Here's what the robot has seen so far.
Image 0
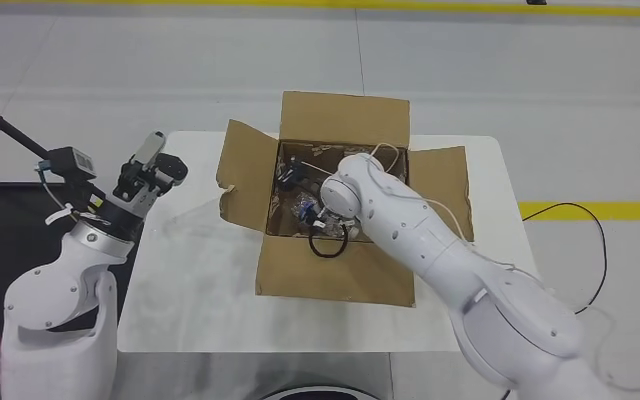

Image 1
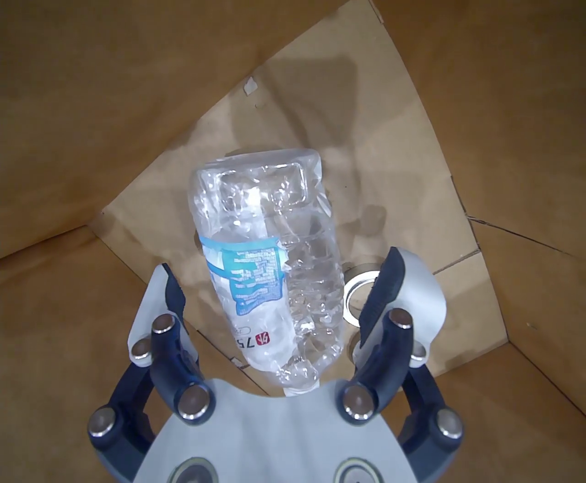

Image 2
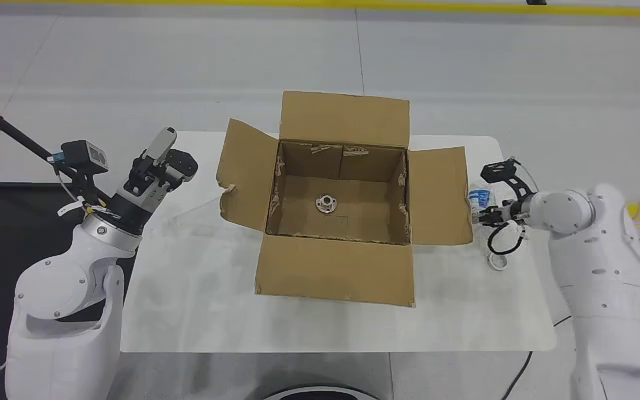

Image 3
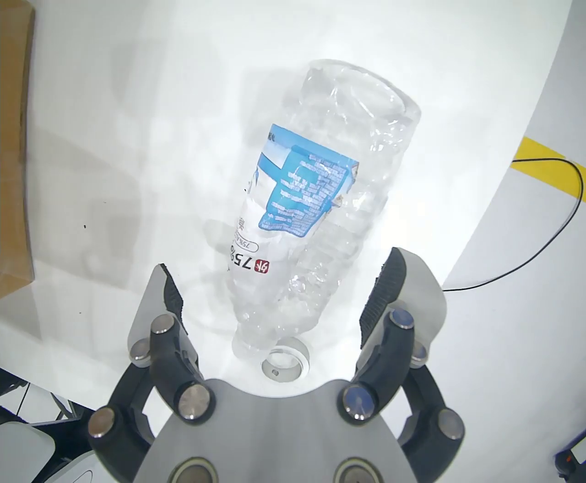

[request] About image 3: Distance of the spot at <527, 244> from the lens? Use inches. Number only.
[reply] 28.4
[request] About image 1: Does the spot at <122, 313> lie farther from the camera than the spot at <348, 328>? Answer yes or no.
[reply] no
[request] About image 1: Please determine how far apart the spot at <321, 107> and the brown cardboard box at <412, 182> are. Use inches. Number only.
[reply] 2.9
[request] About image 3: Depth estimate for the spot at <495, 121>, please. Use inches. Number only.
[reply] 4.8
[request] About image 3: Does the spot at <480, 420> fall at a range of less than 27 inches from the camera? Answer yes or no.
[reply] no
